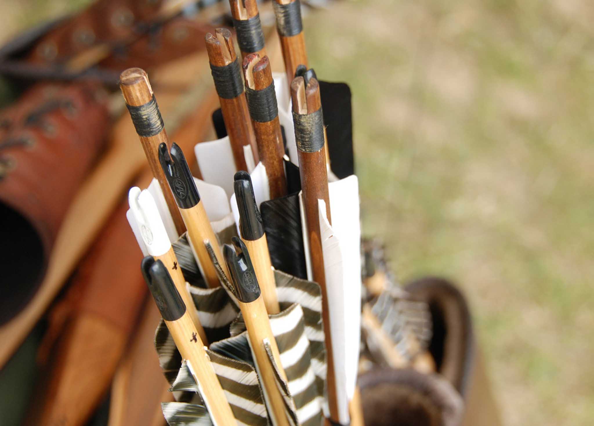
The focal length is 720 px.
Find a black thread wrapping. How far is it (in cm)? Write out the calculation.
Location: (309, 131)
Opposite edges: (308, 114), (310, 151)
Apparent span = sqrt((310 - 308)^2 + (151 - 114)^2) = 37 px
Actual span: about 1.2 cm
Depth = focal length * actual span / apparent span = 720 * 1.2 / 37 = 23.4 cm
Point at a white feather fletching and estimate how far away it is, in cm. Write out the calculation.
Location: (342, 284)
Opposite edges: (341, 180), (346, 421)
Apparent span = sqrt((346 - 341)^2 + (421 - 180)^2) = 241 px
Actual span: about 8.9 cm
Depth = focal length * actual span / apparent span = 720 * 8.9 / 241 = 26.6 cm
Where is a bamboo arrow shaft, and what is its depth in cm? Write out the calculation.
Location: (198, 240)
Opposite edges: (192, 207), (218, 285)
Apparent span = sqrt((218 - 192)^2 + (285 - 207)^2) = 82 px
Actual span: about 2.8 cm
Depth = focal length * actual span / apparent span = 720 * 2.8 / 82 = 24.6 cm
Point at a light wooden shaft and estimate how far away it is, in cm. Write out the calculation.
Location: (150, 144)
Opposite edges: (130, 68), (180, 234)
Apparent span = sqrt((180 - 130)^2 + (234 - 68)^2) = 173 px
Actual span: about 5.3 cm
Depth = focal length * actual span / apparent span = 720 * 5.3 / 173 = 22.1 cm
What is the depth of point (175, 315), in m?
0.220
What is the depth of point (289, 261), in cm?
26.9
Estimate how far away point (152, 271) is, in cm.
20.9
